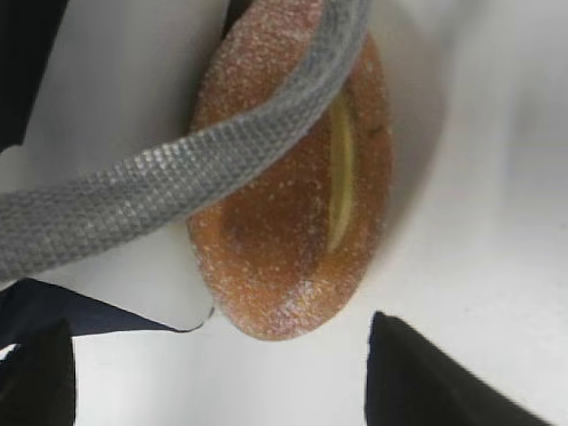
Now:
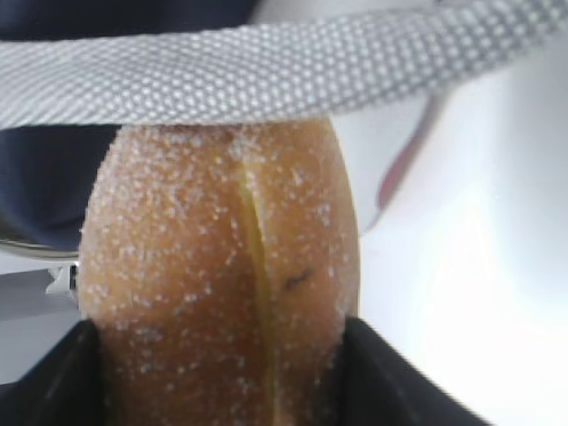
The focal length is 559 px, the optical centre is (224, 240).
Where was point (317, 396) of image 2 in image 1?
moved
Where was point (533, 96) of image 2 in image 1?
hidden
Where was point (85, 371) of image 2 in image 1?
on the gripper
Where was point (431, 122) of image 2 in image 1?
hidden
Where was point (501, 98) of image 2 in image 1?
hidden
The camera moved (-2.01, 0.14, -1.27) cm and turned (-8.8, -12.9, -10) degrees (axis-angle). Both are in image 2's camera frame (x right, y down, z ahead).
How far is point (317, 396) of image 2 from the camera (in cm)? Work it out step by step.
Same point in image 1: it moved, so can't triangulate
Estimated depth ≈ 10.6 cm
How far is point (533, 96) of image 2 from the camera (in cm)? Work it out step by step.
Same point in image 1: hidden, so can't triangulate
Estimated depth ≈ 20.5 cm
